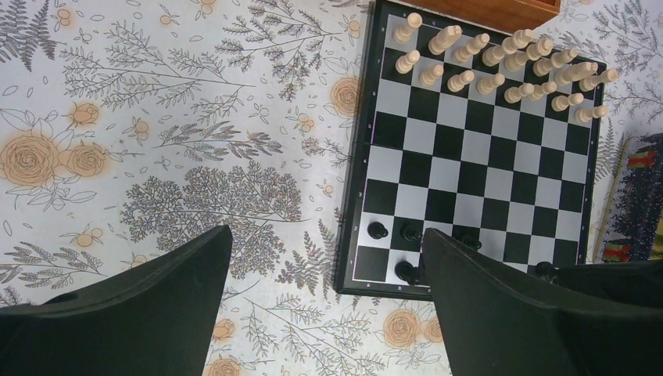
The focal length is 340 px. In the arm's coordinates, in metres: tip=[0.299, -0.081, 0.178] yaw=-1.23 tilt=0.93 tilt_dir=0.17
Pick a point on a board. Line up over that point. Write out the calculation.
Board: at (473, 164)
Going straight down, the gripper lands at: (290, 218)
Offset right in the image ≈ 0.182 m
Offset up in the image ≈ 0.053 m
Image right, in the arm's axes = (cos(yaw), sin(yaw)) = (cos(-1.23), sin(-1.23)) = (0.334, -0.942)
Image up, in the arm's axes = (-sin(yaw), cos(yaw)) = (0.942, 0.334)
Move = offset right * image right + offset up * image up = 0.182 * (0.334, -0.942) + 0.053 * (0.942, 0.334) = (0.111, -0.154) m
Target = tip + move = (0.299, -0.081) + (0.111, -0.154) = (0.410, -0.235) m
Length of the move = sqrt(0.111^2 + (-0.154)^2) = 0.190 m
Lined up to begin with (within 0.02 m)? 0.190 >= 0.02, so no
